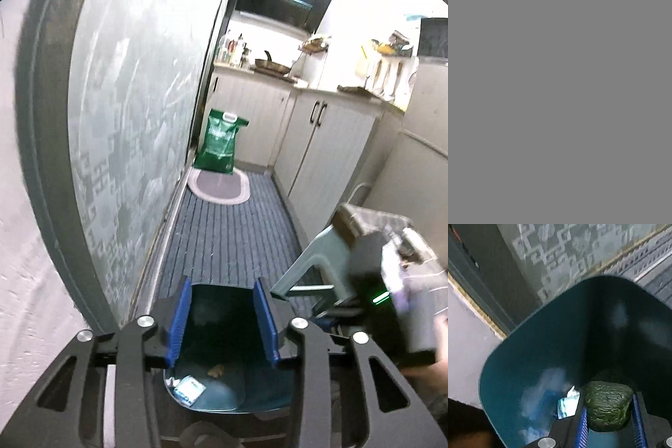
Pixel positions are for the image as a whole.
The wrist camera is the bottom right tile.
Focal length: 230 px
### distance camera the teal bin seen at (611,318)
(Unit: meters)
about 0.326m

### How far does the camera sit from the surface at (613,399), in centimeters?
about 10.7cm

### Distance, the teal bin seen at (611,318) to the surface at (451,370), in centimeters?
about 24.6cm

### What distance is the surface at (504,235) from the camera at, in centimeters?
about 27.5cm

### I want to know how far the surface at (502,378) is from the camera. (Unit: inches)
about 10.9in

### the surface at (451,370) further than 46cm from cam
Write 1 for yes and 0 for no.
0

